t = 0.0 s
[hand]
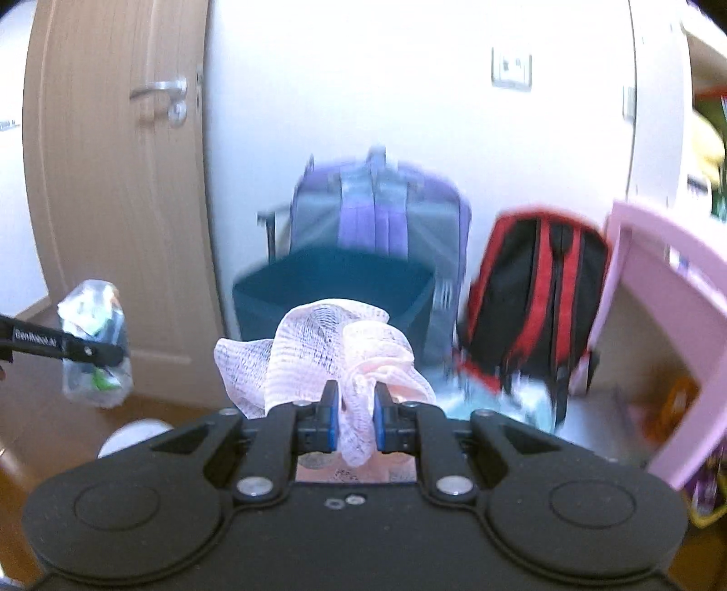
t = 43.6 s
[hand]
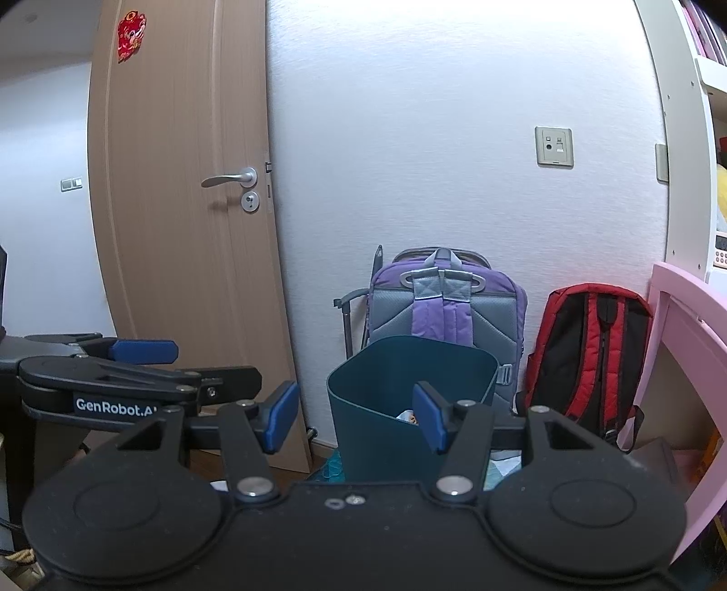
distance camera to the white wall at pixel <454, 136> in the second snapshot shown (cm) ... 66.6
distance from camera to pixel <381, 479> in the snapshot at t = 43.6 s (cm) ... 44.9
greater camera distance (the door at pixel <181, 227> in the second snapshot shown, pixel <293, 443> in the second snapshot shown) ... pixel <293, 443> in the second snapshot shown
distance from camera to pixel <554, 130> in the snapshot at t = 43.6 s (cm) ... 56.1
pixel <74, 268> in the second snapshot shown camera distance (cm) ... 168.3
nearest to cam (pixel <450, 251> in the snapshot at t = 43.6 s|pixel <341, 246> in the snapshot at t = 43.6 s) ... pixel <450, 251> in the snapshot at t = 43.6 s
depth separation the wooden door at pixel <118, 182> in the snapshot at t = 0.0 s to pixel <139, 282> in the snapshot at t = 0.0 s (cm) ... 14.4
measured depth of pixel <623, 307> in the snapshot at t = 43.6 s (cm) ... 54.8
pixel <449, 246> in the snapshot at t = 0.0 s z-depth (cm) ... 52.4
